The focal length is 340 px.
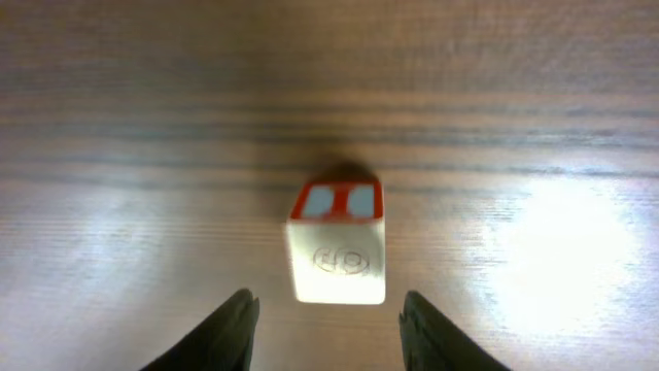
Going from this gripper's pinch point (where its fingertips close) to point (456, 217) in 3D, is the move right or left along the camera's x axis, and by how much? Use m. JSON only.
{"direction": "right", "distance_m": 0.049}

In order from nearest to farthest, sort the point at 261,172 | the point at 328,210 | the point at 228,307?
the point at 228,307, the point at 328,210, the point at 261,172

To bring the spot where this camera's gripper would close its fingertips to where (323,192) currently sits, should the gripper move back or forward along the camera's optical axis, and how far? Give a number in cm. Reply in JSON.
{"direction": "forward", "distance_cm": 2.3}

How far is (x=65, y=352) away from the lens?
0.627 feet

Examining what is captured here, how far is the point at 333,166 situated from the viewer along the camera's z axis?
0.401ft

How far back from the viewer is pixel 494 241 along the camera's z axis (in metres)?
0.127

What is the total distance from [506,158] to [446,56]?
4.1 centimetres

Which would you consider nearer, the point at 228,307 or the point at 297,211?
the point at 228,307

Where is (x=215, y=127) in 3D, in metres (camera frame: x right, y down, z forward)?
(-0.040, -0.021, 0.122)

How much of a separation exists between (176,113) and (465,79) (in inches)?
3.95

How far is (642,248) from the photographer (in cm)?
12.1

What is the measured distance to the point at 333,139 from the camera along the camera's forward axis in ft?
0.388

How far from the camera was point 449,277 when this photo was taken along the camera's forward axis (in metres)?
0.137

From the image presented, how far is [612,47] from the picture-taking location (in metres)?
0.097

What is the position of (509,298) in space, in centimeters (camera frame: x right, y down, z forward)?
(7.6, 4.7, 13.8)

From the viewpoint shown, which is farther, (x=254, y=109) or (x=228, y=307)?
(x=254, y=109)

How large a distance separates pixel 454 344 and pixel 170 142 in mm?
115

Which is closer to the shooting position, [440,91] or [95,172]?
[440,91]

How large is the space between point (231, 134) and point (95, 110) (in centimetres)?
5.3

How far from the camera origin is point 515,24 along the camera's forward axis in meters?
0.097

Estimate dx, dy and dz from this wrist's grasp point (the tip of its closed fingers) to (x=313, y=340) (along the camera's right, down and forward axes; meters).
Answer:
(-0.006, 0.041, 0.067)

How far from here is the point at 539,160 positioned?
0.369 ft

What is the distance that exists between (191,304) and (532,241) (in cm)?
15.3

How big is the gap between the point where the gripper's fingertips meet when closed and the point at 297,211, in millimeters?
30

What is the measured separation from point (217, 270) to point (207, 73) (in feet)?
0.280

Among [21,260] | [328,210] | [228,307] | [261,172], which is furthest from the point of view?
[21,260]

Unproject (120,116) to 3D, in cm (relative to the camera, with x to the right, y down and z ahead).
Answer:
(-7.7, -2.5, 12.5)
